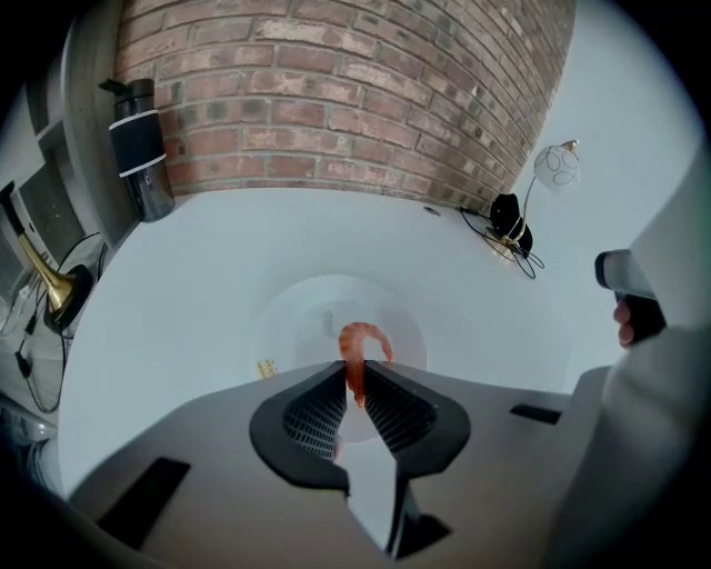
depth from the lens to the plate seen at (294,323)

About 5.7 in.

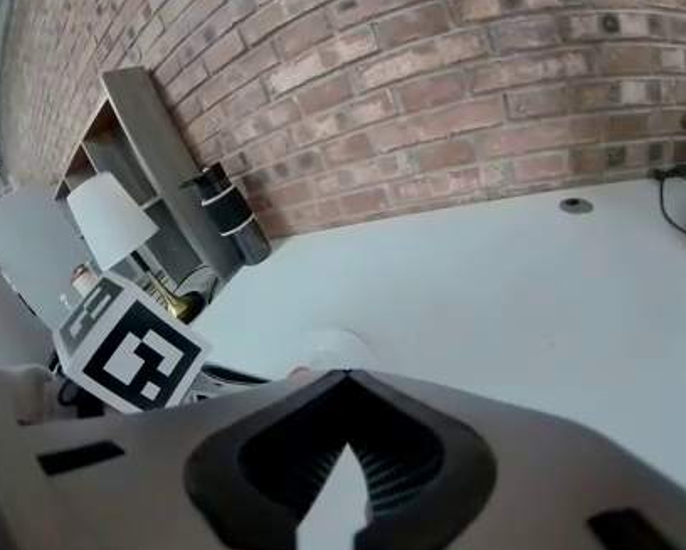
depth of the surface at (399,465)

About 3.0 in.

